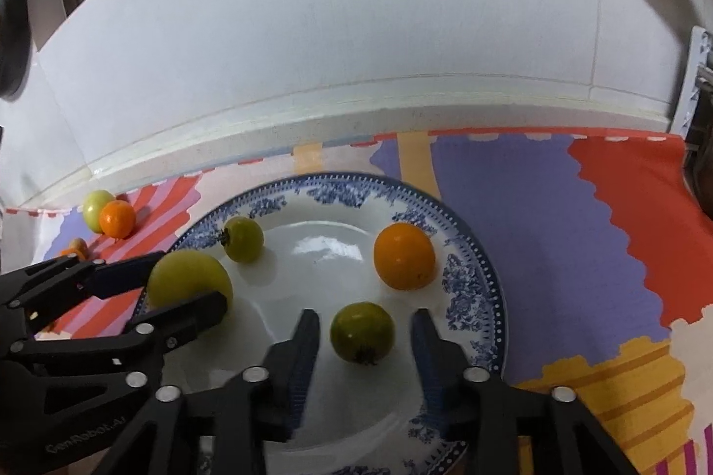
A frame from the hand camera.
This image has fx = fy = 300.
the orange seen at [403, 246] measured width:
1.2 inches.
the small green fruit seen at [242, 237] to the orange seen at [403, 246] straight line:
3.8 inches.
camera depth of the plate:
3.8 inches.
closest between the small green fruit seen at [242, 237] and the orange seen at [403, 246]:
The orange.
